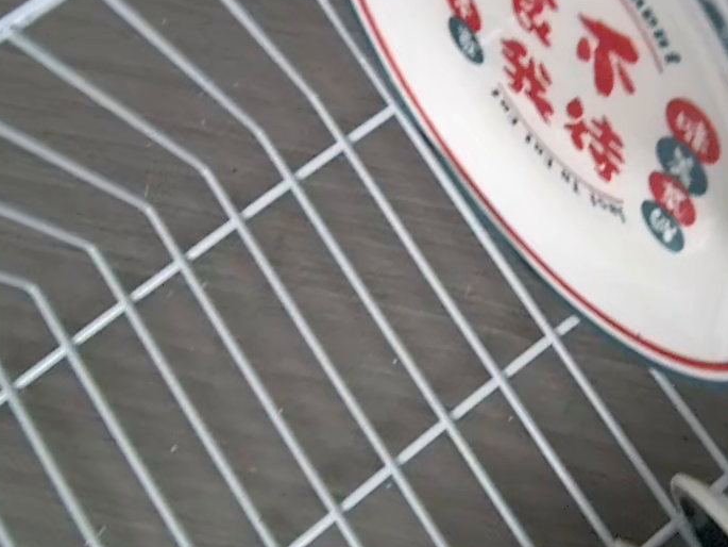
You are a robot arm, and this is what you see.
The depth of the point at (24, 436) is 36 centimetres.
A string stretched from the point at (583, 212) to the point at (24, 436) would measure 25 centimetres.
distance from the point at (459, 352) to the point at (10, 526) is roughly 19 centimetres
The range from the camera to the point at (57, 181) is 36 centimetres.
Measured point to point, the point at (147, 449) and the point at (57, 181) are 12 centimetres apart.
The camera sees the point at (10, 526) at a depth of 35 centimetres.
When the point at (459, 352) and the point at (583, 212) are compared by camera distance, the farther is the point at (459, 352).
